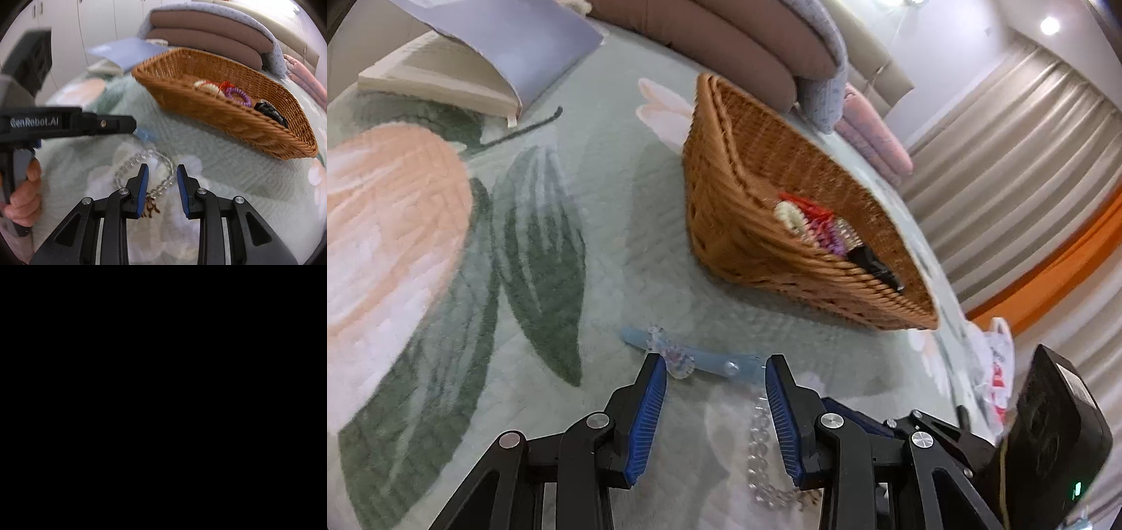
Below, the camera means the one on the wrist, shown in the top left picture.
(1) distance camera the brown tassel @ <151, 208>
Roughly is fine. Write numbers in words.
Solution: ten centimetres
(2) distance from camera to the lilac cover @ <127, 53>? Roughly is fine. Write numbers in words.
Solution: thirty centimetres
(3) Depth of the spot at <77, 80> from the viewer? Roughly is fine. Write numbers in words.
Solution: twenty-nine centimetres
(4) Could you estimate how far the light blue hair clip @ <146, 134> is from the camera? Roughly is fine. Write numbers in words.
Solution: sixteen centimetres
(5) is the spot at <134, 72> further away than 7.9 centimetres from cam
Solution: yes
